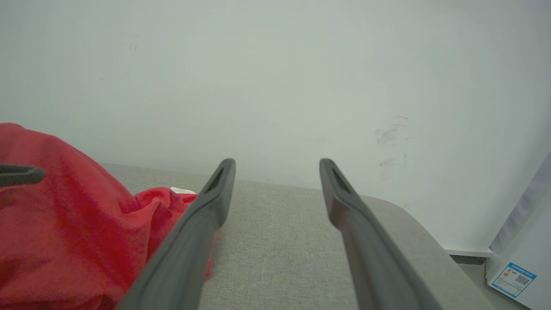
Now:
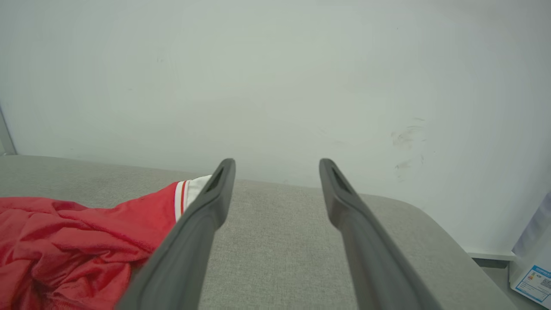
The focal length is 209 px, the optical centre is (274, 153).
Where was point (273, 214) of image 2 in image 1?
[252, 216]
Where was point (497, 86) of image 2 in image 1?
[481, 87]
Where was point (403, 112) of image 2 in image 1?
[388, 110]
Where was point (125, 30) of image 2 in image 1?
[96, 14]
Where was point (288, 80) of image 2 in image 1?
[272, 74]
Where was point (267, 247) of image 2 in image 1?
[243, 253]
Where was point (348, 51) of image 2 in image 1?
[335, 45]
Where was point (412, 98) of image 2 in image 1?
[397, 96]
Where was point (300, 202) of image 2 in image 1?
[281, 203]
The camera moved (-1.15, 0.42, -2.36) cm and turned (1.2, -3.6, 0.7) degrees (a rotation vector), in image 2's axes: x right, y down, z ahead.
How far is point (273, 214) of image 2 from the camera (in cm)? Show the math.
Match in image 1: (252, 216)
Lens distortion: small
Corrected for the turn = (252, 216) rotated by (-1.2, 3.6, -0.7) degrees = (266, 221)
Parallax in x = 266 - 273 = -7 px, too small to triangulate
Depth ≈ 36.7 cm
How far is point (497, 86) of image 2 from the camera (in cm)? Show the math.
Match in image 1: (481, 87)
Lens distortion: too large to triangulate
Depth ≈ 53.9 cm
